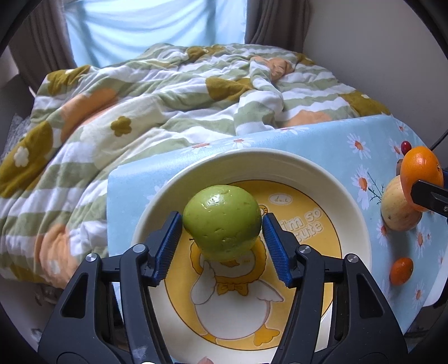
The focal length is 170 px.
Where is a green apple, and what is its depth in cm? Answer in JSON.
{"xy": [221, 217], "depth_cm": 9.3}
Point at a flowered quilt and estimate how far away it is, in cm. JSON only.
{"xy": [95, 120], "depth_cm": 41.7}
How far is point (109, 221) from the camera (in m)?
0.146
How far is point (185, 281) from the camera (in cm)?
11.6
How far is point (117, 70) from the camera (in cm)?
47.9
